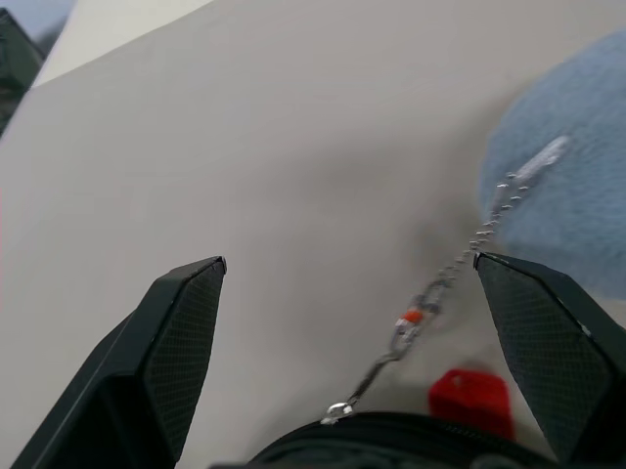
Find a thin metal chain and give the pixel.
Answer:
(430, 294)

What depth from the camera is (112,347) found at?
63 mm

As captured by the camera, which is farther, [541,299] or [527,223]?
[527,223]

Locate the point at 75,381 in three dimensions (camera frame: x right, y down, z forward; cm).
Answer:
(-3.7, 2.3, 6.0)

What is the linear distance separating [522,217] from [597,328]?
0.05 m

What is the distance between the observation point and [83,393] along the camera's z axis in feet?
0.19

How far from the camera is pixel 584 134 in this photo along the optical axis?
0.324 ft

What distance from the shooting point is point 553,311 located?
72mm

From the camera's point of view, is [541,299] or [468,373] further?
[468,373]

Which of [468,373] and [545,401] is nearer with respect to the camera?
[545,401]

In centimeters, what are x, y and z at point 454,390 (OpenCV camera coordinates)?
(4.7, 5.1, 12.4)

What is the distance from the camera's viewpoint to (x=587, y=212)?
0.10m

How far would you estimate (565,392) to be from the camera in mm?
68

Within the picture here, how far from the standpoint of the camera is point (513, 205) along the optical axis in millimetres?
114

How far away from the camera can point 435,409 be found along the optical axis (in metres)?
0.12

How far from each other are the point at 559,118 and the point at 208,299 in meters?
0.10
